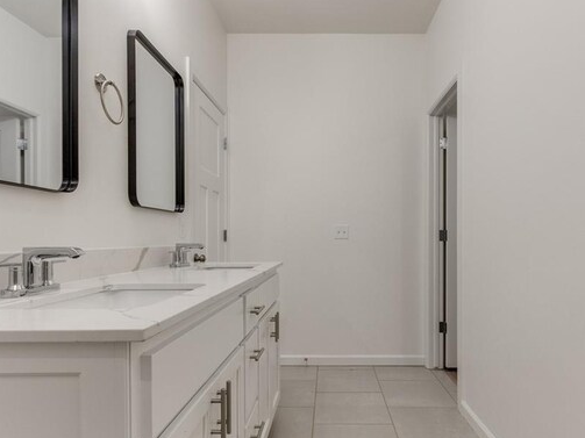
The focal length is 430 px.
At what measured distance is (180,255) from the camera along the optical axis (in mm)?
2009

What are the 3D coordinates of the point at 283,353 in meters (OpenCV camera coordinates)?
(-0.07, 1.02, 3.22)

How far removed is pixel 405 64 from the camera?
10.6 ft

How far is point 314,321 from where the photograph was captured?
3.22 m

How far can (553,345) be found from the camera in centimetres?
134

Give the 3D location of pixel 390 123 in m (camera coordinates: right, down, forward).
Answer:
(0.73, -0.71, 3.23)

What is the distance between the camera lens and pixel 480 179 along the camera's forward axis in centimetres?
202

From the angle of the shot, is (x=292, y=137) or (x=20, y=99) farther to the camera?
(x=292, y=137)

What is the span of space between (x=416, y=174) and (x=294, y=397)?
180cm

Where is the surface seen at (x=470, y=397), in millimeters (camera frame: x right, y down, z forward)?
(921, 926, 2160)

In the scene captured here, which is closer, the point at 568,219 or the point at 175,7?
the point at 568,219

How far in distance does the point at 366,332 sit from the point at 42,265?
8.29 feet

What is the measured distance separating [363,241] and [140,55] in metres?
1.98

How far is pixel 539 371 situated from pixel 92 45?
1.87m

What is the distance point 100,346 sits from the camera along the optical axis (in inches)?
23.9

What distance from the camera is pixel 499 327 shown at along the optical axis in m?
1.77

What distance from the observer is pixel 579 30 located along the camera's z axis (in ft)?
4.05

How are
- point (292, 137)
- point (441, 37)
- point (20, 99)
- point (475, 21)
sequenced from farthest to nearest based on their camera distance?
1. point (292, 137)
2. point (441, 37)
3. point (475, 21)
4. point (20, 99)

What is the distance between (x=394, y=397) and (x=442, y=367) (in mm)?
728

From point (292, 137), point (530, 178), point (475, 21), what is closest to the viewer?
point (530, 178)

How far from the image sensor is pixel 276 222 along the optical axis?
3.24 metres

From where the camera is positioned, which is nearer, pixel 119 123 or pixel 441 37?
pixel 119 123

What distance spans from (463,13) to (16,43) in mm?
2085
